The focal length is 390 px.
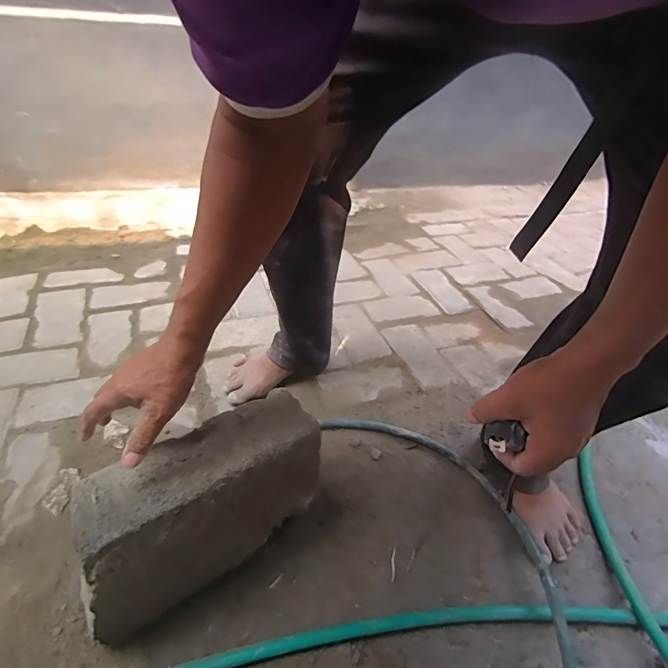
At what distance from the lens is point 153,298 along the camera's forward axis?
97.3cm

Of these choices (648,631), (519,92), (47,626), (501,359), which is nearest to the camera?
(47,626)

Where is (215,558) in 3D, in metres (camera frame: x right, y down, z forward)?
(-0.149, 0.284, 0.493)

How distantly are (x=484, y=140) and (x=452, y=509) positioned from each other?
1.500 metres

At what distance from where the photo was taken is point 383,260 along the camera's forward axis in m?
1.235

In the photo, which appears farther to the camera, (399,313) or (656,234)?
(399,313)

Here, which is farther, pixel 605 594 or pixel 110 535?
pixel 605 594

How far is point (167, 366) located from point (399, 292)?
0.803 meters

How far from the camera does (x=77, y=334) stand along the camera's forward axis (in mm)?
857

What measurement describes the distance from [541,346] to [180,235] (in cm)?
108.0

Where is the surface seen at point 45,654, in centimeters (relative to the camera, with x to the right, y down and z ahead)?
(-33.5, 37.2, 45.3)

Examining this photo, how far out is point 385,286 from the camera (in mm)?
1113

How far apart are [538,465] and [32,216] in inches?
53.88

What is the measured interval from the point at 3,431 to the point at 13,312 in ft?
1.156

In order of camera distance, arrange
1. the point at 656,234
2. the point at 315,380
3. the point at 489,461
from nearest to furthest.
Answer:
the point at 656,234
the point at 489,461
the point at 315,380

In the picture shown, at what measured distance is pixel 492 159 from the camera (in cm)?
164.7

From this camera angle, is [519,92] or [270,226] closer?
[270,226]

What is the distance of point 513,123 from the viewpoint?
5.260 ft

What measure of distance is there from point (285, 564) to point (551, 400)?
1.415 feet

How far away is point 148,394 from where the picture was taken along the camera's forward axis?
39.3 cm

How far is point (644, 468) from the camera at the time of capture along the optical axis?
0.742 m

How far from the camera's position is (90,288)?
977mm

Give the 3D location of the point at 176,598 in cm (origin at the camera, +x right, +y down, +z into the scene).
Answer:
(-19.5, 32.5, 48.2)
